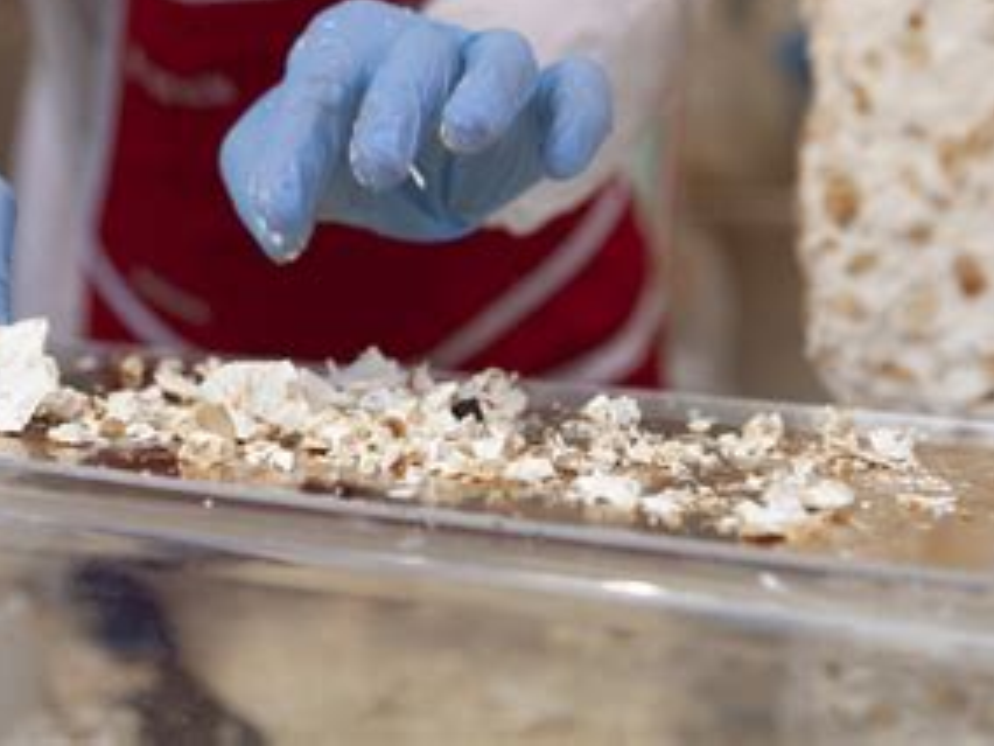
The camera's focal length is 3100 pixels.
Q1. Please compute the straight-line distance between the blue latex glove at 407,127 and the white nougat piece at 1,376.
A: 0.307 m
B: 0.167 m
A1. B

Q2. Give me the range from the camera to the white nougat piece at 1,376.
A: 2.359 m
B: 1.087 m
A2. B

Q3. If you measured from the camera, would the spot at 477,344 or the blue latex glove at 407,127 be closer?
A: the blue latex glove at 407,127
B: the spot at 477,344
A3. A

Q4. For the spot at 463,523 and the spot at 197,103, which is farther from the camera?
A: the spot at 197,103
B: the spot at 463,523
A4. A

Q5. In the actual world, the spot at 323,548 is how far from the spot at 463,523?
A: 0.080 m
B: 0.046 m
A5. B

